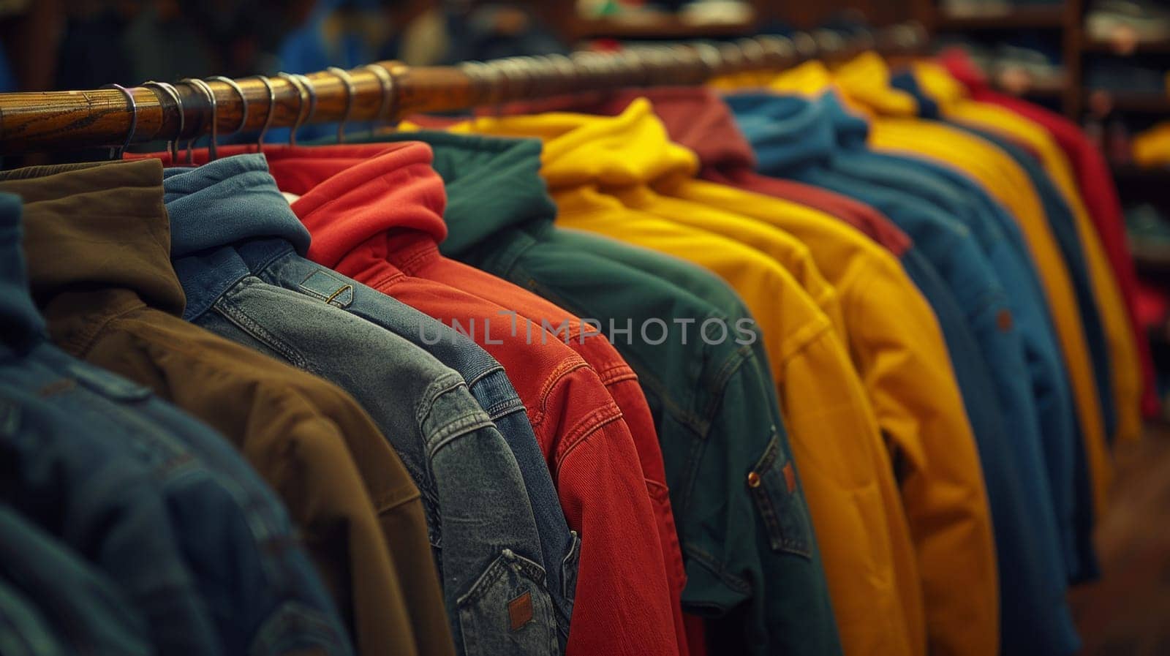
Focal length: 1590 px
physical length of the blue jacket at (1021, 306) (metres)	0.74
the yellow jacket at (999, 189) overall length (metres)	0.76
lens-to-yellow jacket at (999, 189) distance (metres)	2.48
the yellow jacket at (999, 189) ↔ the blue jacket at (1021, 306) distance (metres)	0.37
